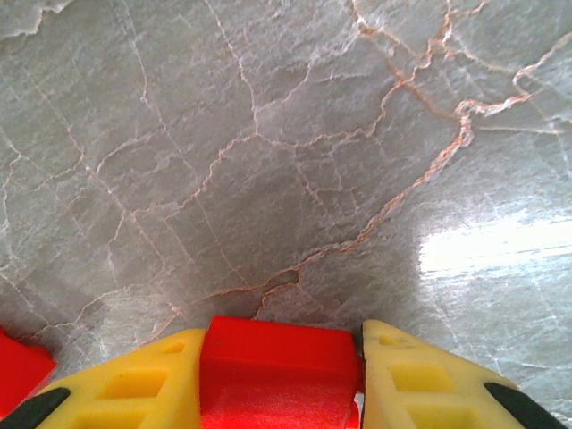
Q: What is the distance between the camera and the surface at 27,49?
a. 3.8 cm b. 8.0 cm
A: b.
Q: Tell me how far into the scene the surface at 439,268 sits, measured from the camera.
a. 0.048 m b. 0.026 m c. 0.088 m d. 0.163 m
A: c.
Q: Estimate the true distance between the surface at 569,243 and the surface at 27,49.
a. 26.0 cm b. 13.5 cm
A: b.
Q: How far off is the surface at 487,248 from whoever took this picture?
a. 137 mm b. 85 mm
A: b.
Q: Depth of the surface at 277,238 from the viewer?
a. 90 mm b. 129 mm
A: a.
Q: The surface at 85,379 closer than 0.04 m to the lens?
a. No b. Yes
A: a.
